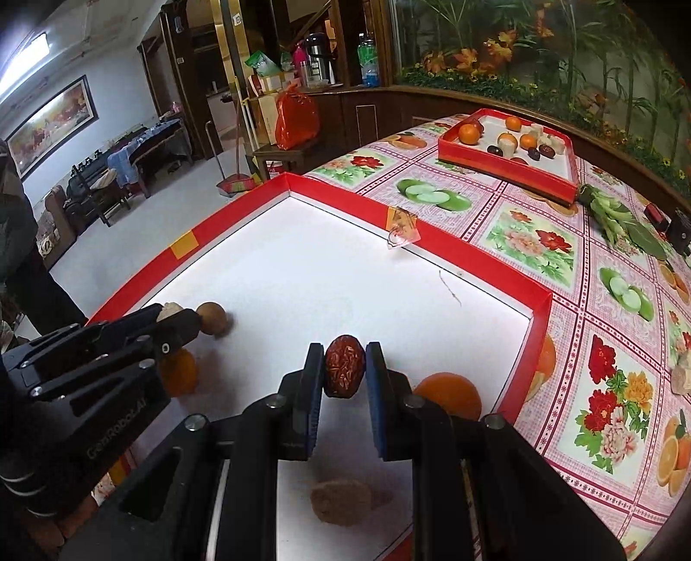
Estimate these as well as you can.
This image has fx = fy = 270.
**Question:** What is the range offset of pixel (217, 81) behind pixel (543, 338)?
[1] 3.09 m
[2] 1.76 m
[3] 5.42 m
**Answer:** [1] 3.09 m

**Question:** Give me the range from the camera to pixel (412, 152).
[1] 0.06 m
[2] 0.11 m
[3] 0.34 m
[4] 0.19 m
**Answer:** [3] 0.34 m

**Question:** How far into the scene is pixel (240, 234), counting from the camera?
[1] 0.24 m
[2] 0.40 m
[3] 0.14 m
**Answer:** [1] 0.24 m

